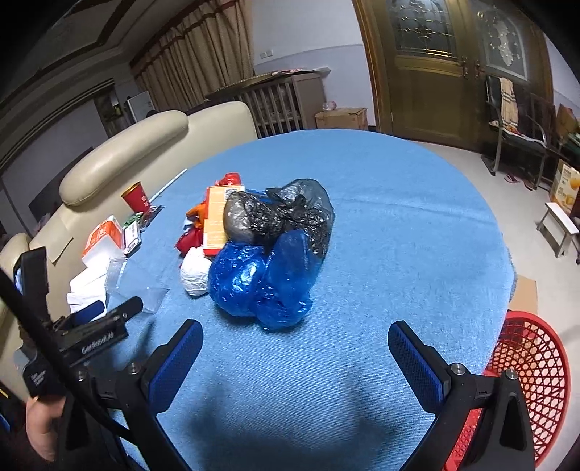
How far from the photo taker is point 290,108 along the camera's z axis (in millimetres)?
1745

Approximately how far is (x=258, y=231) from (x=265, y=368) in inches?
4.90

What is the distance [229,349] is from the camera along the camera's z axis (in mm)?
193

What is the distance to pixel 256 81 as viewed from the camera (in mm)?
1603

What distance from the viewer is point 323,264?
0.241 metres

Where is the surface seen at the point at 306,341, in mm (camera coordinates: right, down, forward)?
(12, 75, 184)

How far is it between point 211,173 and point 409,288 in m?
0.565

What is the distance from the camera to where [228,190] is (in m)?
0.238

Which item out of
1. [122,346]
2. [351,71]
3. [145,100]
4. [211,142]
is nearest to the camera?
[122,346]

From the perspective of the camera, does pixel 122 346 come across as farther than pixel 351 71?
No

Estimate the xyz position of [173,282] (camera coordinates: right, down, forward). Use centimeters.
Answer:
(-16.7, 3.8, 27.9)

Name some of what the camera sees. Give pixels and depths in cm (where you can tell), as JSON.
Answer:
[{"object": "red mesh basket", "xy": [526, 362]}, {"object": "blue bag", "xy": [261, 283], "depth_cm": 17.8}, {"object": "black bag", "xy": [290, 214], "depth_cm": 22.2}]

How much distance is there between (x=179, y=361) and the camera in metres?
0.078

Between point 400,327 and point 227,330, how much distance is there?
0.168 meters

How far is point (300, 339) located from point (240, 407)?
0.081m

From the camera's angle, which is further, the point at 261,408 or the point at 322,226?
the point at 322,226

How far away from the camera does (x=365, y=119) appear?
1.969m

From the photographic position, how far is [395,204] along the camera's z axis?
288 mm
